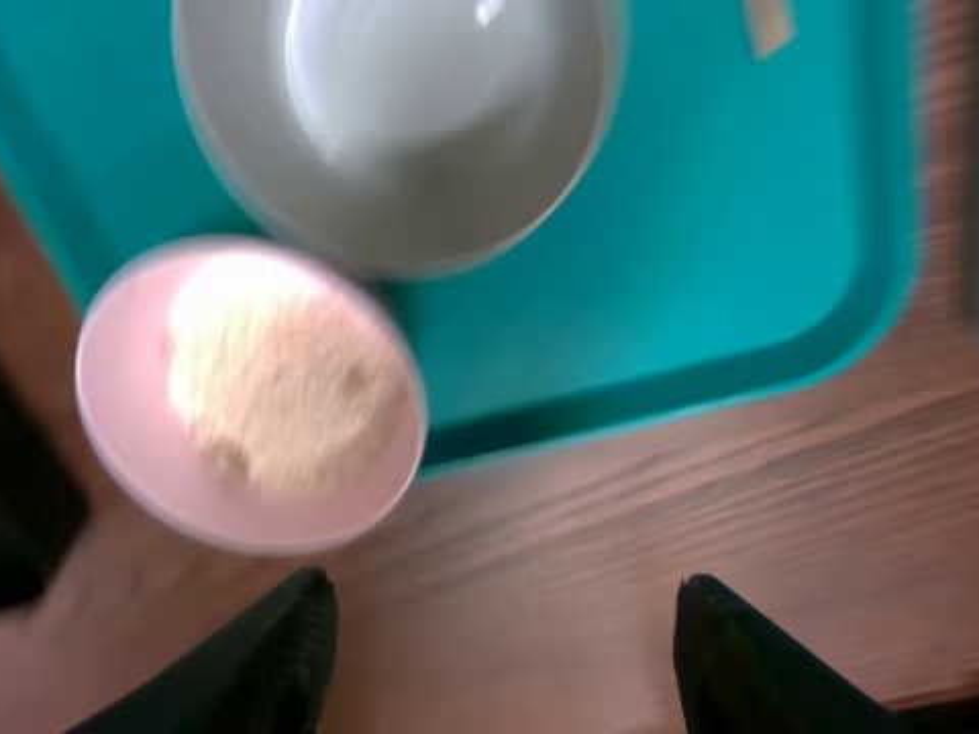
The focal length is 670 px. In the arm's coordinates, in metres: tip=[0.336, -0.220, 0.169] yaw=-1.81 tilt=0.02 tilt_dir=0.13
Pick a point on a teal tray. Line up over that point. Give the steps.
Teal tray: pixel (702, 286)
Spot straight below the gripper: (510, 265)
Offset right in the picture: about 0.074 m
Offset up in the picture: about -0.007 m
Picture right, in the arm's axes = (cos(yaw), sin(yaw)) = (cos(-1.81), sin(-1.81)) = (-0.237, -0.972)
Picture up, in the arm's axes = (-sin(yaw), cos(yaw)) = (0.972, -0.237)
Move = offset right * picture right + offset up * picture up = 0.074 * (-0.237, -0.972) + (-0.007) * (0.972, -0.237) = (-0.024, -0.070) m
Goal = tip + move = (0.336, -0.220) + (-0.024, -0.070) = (0.312, -0.290) m
Length of the move = sqrt((-0.024)^2 + (-0.070)^2) = 0.074 m
Lined up before moving (within 0.02 m)? 0.074 >= 0.02, so no
